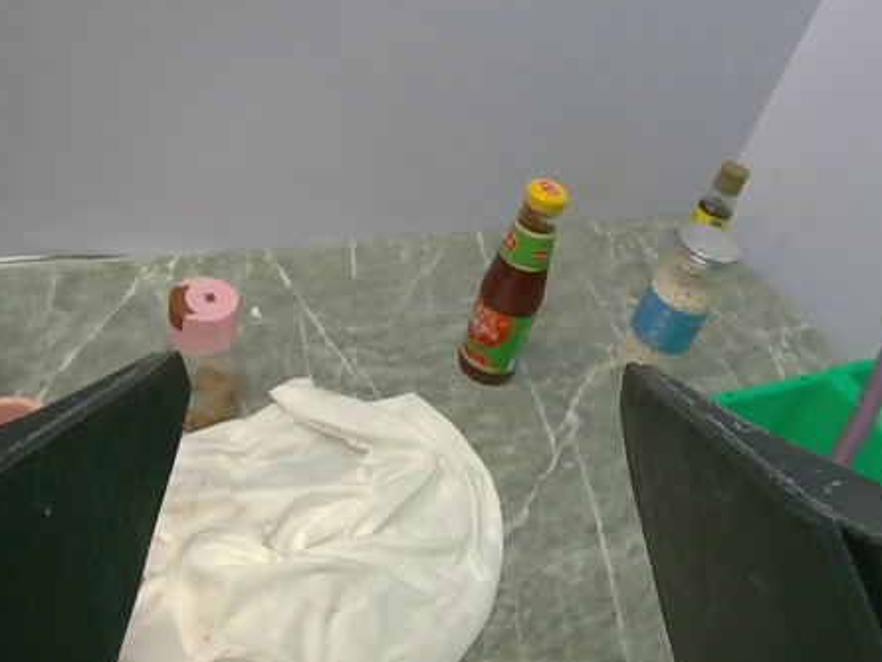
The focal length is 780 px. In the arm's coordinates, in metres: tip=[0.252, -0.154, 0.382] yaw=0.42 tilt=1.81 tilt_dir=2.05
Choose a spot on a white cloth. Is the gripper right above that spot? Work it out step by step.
White cloth: at (324, 567)
Where the gripper would land: below the image
Error right in the image ≈ 0.011 m
Error up in the image ≈ 0.174 m
Image right, in the arm's axes = (cos(yaw), sin(yaw)) = (cos(0.42), sin(0.42)) = (0.913, 0.408)
Image up, in the arm's axes = (-sin(yaw), cos(yaw)) = (-0.408, 0.913)
Move = error right · image right + error up · image up = 0.011 · (0.913, 0.408) + 0.174 · (-0.408, 0.913) = (-0.061, 0.163) m
New position = tip + move = (0.252, -0.154) + (-0.061, 0.163) = (0.191, 0.009) m
Distance to move = √((-0.061)² + 0.163²) = 0.174 m
Lined up (within 0.02 m)? 0.174 ≥ 0.02, so no
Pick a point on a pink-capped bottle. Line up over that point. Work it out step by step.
Pink-capped bottle: at (205, 300)
Where the gripper would land: below the image
Error right in the image ≈ -0.101 m
Error up in the image ≈ 0.315 m
Image right, in the arm's axes = (cos(yaw), sin(yaw)) = (cos(0.42), sin(0.42)) = (0.913, 0.408)
Image up, in the arm's axes = (-sin(yaw), cos(yaw)) = (-0.408, 0.913)
Move = error right · image right + error up · image up = -0.101 · (0.913, 0.408) + 0.315 · (-0.408, 0.913) = (-0.221, 0.246) m
New position = tip + move = (0.252, -0.154) + (-0.221, 0.246) = (0.031, 0.092) m
Distance to move = √((-0.221)² + 0.246²) = 0.331 m
Lined up already (within 0.02 m)? 0.331 ≥ 0.02, so no
